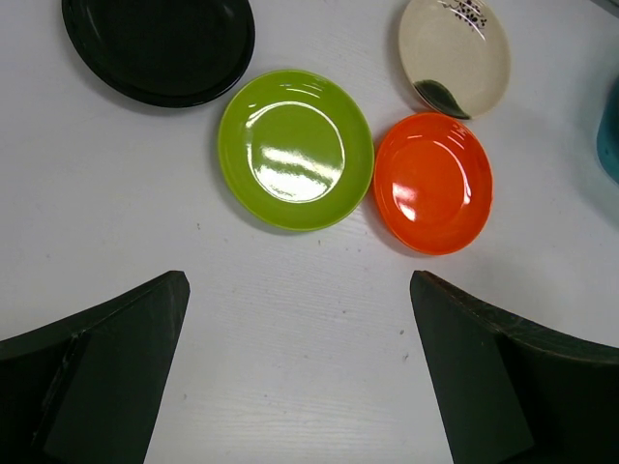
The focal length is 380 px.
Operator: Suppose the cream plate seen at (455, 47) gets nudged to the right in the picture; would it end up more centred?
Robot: no
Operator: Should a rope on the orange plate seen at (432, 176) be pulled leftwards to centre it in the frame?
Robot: yes
